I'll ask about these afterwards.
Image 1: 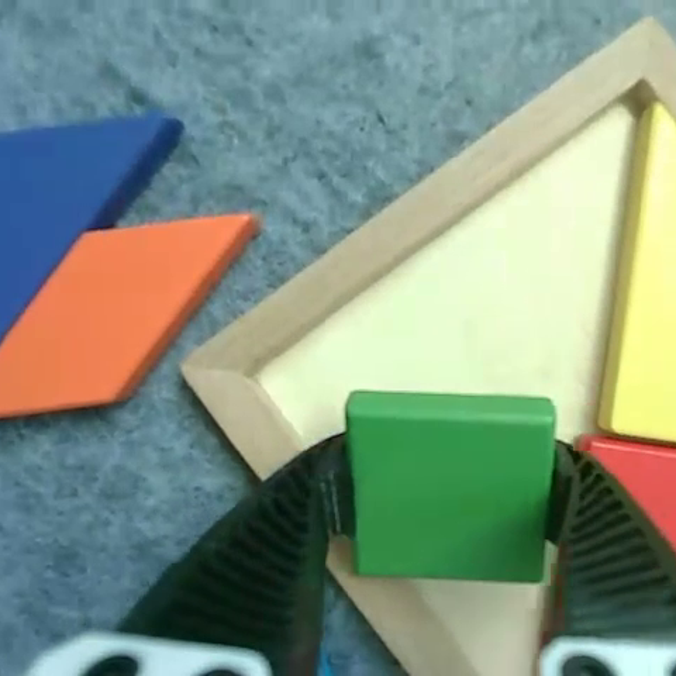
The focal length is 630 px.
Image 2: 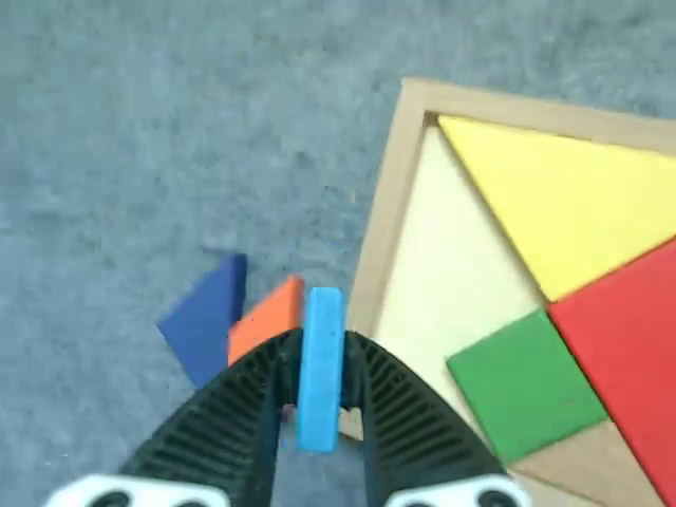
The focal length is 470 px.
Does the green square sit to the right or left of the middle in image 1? right
